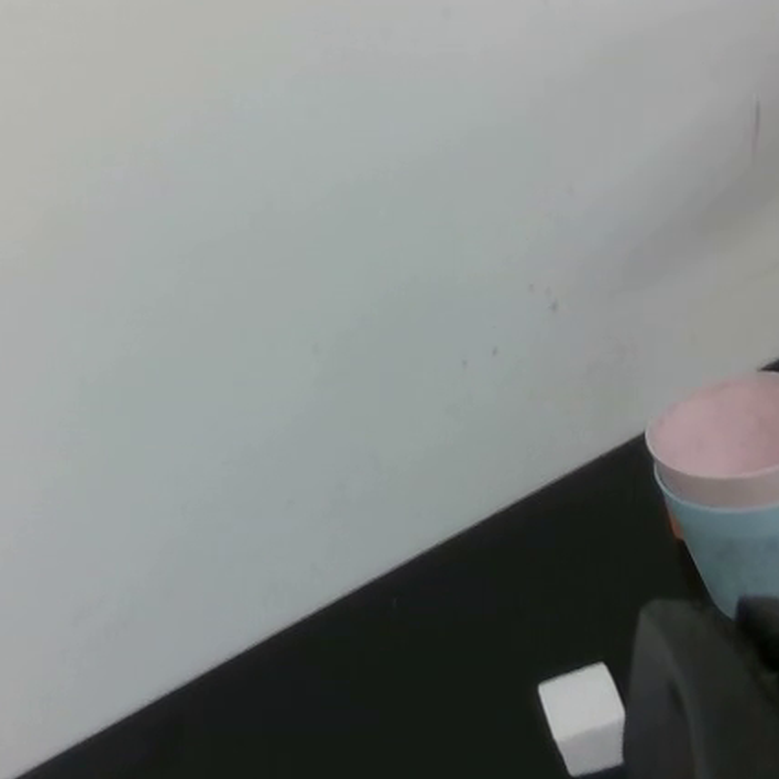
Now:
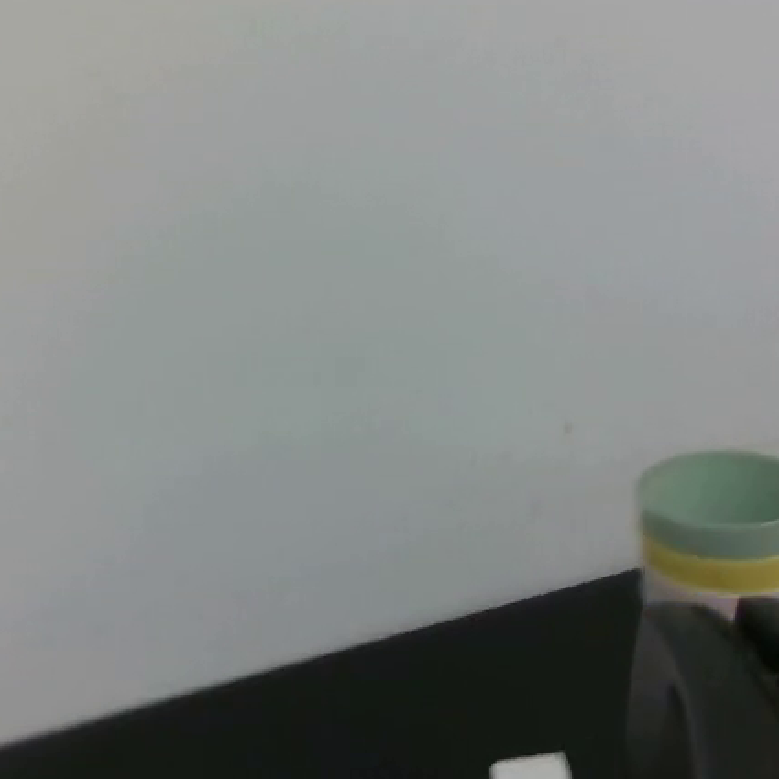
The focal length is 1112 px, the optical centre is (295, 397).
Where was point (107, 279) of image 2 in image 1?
[43, 287]
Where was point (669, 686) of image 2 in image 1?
on the gripper
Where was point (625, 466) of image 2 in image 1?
[616, 338]
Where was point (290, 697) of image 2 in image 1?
[331, 646]
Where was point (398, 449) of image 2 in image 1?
[383, 380]
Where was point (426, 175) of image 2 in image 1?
[347, 96]
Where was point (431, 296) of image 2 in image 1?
[381, 219]
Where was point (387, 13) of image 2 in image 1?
out of view
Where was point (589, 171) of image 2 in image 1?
[517, 49]
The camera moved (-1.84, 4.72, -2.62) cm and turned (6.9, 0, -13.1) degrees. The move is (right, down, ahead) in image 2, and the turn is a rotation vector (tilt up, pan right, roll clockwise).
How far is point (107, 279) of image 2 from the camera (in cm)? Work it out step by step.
In image 1: (43, 287)
Lens distortion: small
With the camera's turn undone = (43, 287) rotated by (-6.9, 0, 13.1) degrees = (61, 366)
Disparity in y = 366 - 279 = 87 px
Pixels from centre = 366 - 397 = -31 px
Depth = (focal length × move down - pixels from centre × move ahead) / disparity = (1112 × 4.72 - (-31) × (-2.62)) / 87 = (5248.64 - 81.22) / 87 = 5167.42 / 87 = 59.4 cm
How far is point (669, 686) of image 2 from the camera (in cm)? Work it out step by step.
In image 1: it moves with the camera, so can't triangulate
Depth ≈ 10.2 cm
